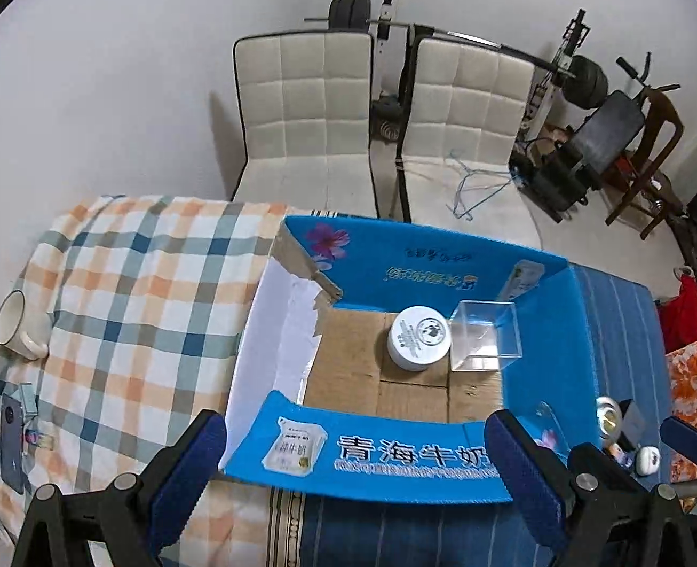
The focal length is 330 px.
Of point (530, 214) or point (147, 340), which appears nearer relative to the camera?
point (147, 340)

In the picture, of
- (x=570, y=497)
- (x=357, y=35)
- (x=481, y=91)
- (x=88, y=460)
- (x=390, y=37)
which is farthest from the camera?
(x=390, y=37)

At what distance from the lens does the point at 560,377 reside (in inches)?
11.00

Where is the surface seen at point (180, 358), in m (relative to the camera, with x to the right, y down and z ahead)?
(-0.206, 0.087, 0.354)

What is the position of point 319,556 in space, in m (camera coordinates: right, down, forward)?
(-0.032, 0.278, 0.251)

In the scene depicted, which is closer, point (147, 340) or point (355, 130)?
point (147, 340)

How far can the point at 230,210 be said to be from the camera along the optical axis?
0.466 m

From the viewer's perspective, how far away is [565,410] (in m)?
0.258

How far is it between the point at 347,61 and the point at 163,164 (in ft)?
1.878

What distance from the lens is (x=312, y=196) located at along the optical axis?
2.947 ft

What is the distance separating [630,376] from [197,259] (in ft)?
2.206

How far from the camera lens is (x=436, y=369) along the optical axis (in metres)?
0.360

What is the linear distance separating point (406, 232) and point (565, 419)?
0.252 meters

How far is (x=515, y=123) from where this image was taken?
34.39 inches

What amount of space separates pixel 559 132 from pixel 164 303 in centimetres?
212.3

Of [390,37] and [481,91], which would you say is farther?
[390,37]

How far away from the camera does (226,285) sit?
1.327ft

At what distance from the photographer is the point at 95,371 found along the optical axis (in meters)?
0.335

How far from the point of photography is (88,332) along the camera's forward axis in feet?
1.175

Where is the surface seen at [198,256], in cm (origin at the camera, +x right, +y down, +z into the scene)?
(-20.9, -4.1, 42.4)

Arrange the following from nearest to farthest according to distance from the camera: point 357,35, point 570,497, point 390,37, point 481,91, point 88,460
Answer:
point 570,497 < point 88,460 < point 357,35 < point 481,91 < point 390,37

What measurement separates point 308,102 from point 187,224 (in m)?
0.608

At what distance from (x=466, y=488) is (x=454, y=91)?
974 mm
